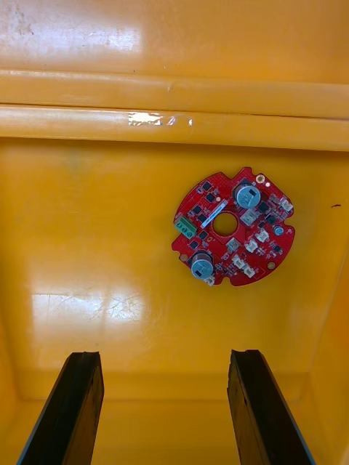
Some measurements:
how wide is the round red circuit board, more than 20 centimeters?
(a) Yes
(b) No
b
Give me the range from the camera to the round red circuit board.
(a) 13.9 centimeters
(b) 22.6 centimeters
b
